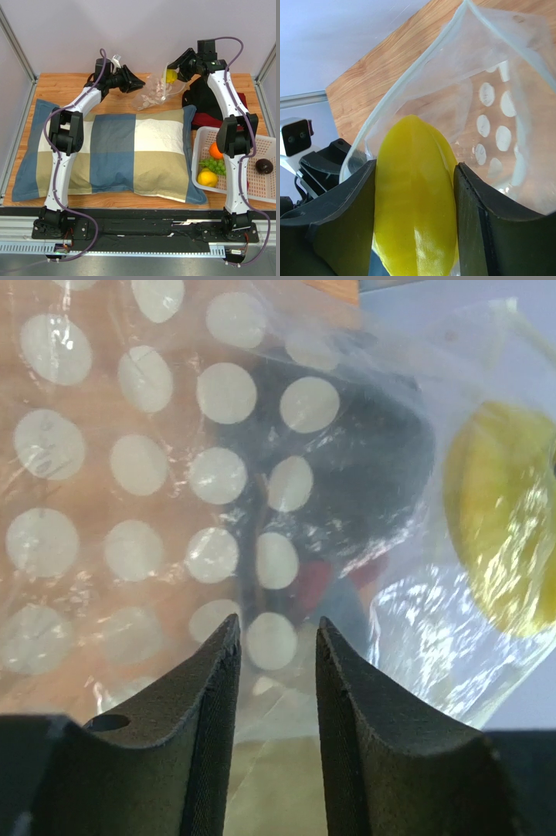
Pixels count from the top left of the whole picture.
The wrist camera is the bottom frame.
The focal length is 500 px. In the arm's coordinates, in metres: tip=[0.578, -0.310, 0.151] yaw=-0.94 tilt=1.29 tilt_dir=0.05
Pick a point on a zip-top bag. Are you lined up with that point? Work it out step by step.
Zip-top bag: at (69, 546)
Where the gripper would land if lowered straight down: (1, 612)
Gap right in the picture ≈ 0.034 m
Gap up in the picture ≈ 0.031 m
Picture right, in the arm's axes = (cos(yaw), sin(yaw)) = (cos(-0.94), sin(-0.94)) = (0.590, -0.808)
Picture up, in the arm's axes = (-sin(yaw), cos(yaw)) = (0.808, 0.590)
Move = gap right × picture right + gap up × picture up = 0.034 × (0.590, -0.808) + 0.031 × (0.808, 0.590) = (0.045, -0.009) m
New position = tip + move = (0.578, -0.310) + (0.045, -0.009) = (0.623, -0.319) m
Distance to move = √(0.045² + (-0.009)²) = 0.046 m
Lined up (within 0.02 m)? 0.046 ≥ 0.02, so no
